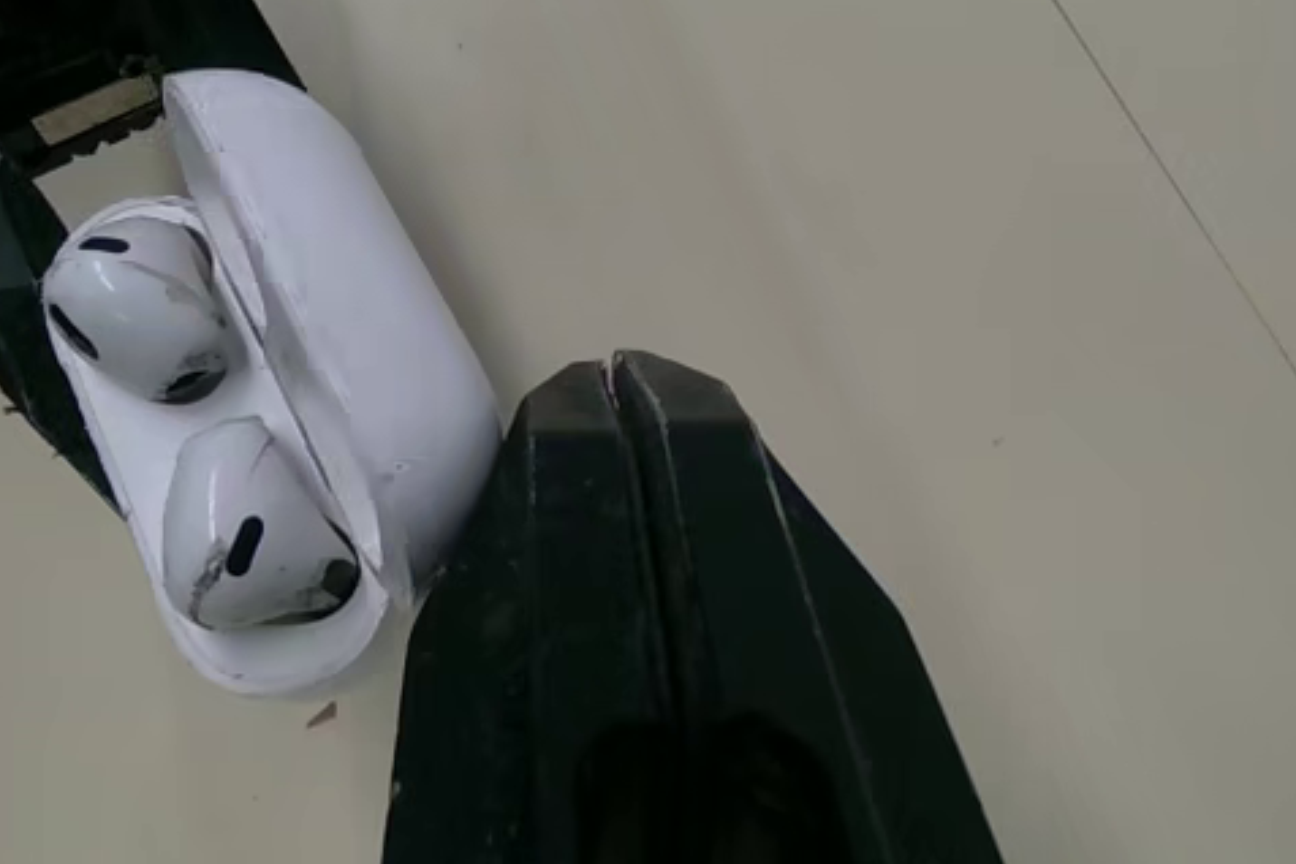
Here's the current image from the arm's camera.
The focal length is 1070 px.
[request] Estimate the camera-relative 3D coordinates of the white earbud. Units: mm. Axes: x right, y down, z forward.
[reply] (-22, 22, 86)
